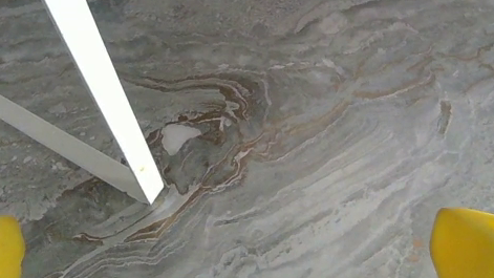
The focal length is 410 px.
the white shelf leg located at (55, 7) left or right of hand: left
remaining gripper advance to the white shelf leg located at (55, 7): 3.5 centimeters
